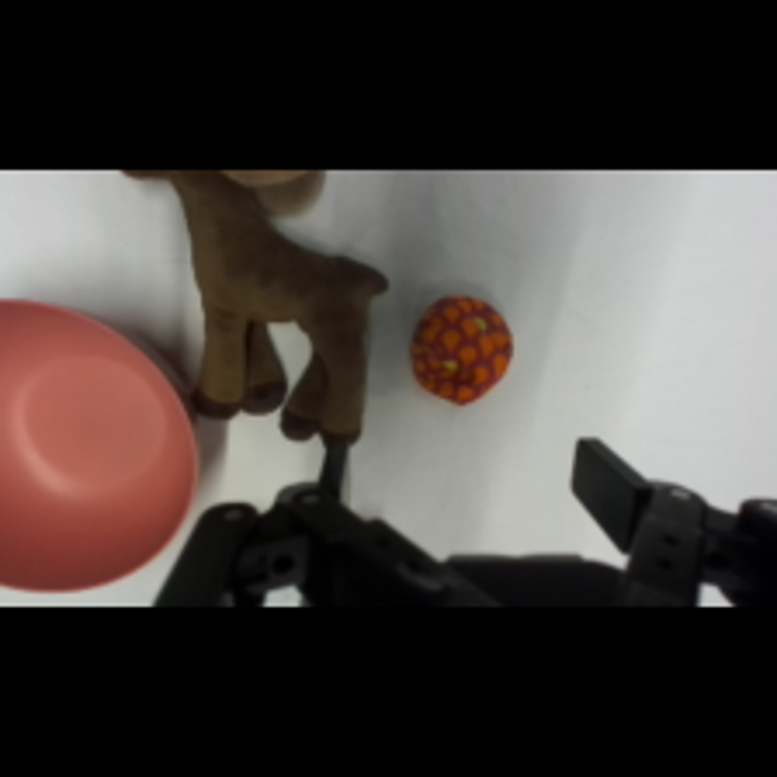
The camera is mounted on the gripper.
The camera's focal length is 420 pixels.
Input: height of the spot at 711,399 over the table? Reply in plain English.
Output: Its height is 0.0 inches.
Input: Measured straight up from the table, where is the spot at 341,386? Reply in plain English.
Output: It's 1.7 inches up.
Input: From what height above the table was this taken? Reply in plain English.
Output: It's 11.6 inches up.
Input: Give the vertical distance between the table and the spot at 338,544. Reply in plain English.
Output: It's 8.5 inches up.
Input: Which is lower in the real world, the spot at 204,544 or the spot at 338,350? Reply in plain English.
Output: It's the spot at 338,350.
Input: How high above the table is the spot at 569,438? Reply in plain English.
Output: It's 0.0 inches up.
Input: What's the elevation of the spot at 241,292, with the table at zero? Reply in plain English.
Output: Its height is 2.0 inches.
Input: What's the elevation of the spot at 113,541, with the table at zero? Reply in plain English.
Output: Its height is 1.1 inches.
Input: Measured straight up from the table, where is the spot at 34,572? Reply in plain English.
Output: It's 1.8 inches up.
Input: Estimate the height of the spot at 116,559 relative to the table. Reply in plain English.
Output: It's 1.8 inches up.
